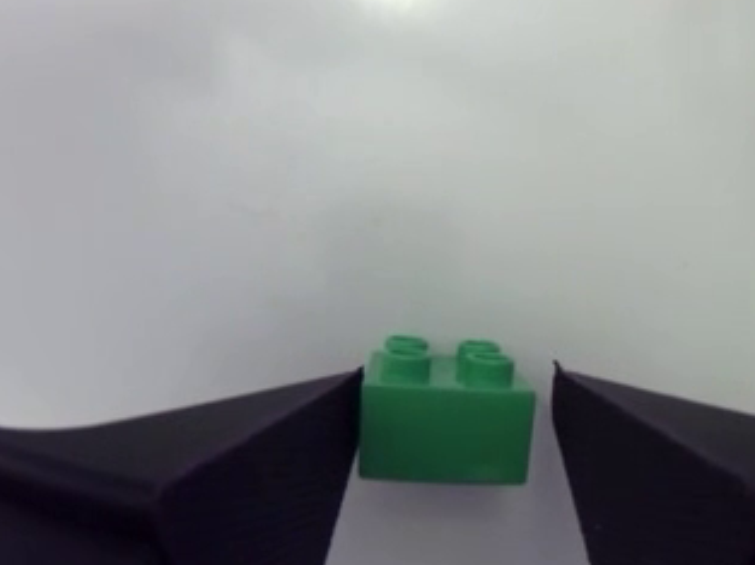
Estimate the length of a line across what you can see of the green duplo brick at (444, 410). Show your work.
Actual size: about 3.0 cm
Opposite edges: (360, 405), (531, 417)
Size in pixels = sqrt((531 - 360)^2 + (417 - 405)^2) = 171 px
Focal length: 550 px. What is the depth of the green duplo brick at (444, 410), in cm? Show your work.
Depth = focal length * actual size / size in pixels = 550 * 3.0 / 171 = 9.6 cm
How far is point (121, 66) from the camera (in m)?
0.119
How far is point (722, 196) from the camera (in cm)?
13.3
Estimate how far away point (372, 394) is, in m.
0.090
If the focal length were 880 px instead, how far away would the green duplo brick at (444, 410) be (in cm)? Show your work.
Depth = focal length * actual size / size in pixels = 880 * 3.0 / 171 = 15.4 cm
